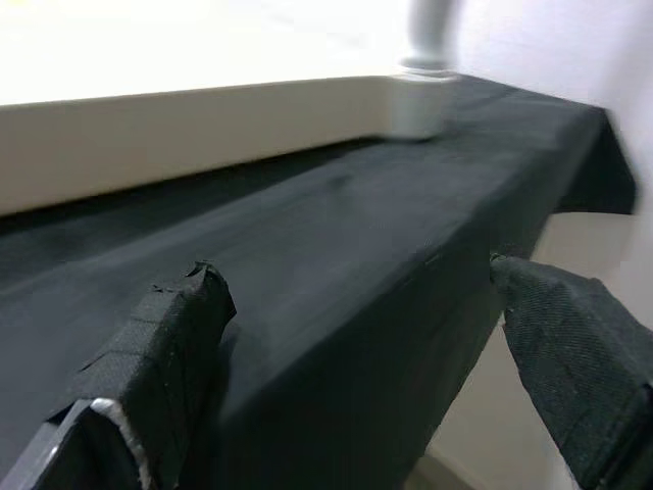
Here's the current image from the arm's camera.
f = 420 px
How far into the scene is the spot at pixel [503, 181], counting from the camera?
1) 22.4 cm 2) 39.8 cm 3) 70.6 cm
1)
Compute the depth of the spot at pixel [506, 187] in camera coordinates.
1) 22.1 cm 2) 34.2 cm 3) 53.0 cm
1)
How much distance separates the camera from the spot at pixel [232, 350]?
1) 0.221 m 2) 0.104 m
2)
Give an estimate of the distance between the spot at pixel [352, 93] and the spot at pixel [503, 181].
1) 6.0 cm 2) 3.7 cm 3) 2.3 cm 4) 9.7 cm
4)
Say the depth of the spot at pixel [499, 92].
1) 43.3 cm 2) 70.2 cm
1)
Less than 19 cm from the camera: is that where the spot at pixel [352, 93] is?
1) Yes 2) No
2)
